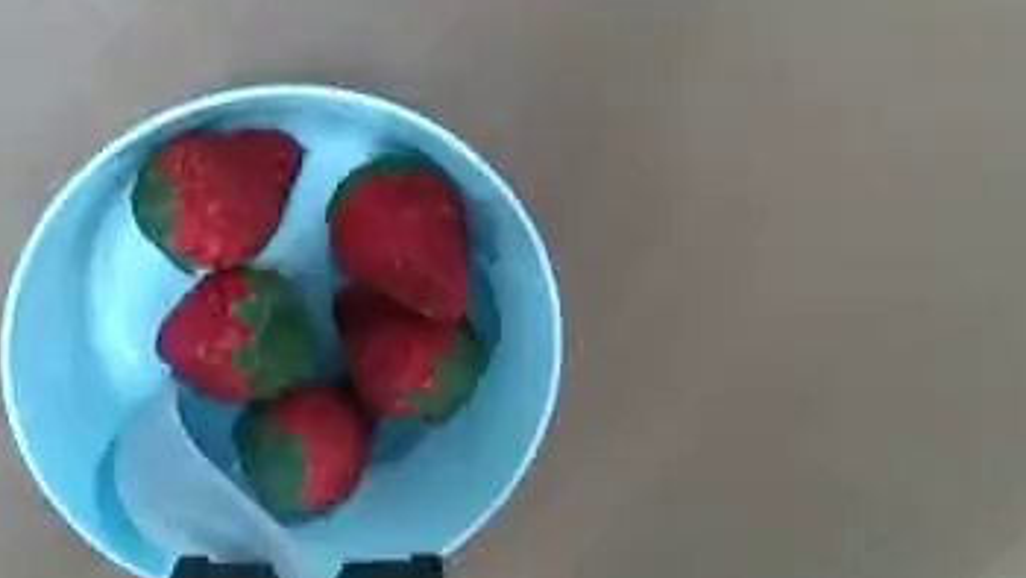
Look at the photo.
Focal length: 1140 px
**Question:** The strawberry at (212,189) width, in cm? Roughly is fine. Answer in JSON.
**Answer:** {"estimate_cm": 3}

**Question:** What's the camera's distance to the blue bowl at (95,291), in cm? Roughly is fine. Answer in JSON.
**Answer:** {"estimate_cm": 27}

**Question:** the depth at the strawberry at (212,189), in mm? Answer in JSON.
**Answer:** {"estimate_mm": 245}

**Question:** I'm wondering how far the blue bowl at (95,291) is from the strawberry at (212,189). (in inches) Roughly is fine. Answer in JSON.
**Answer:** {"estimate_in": 2}

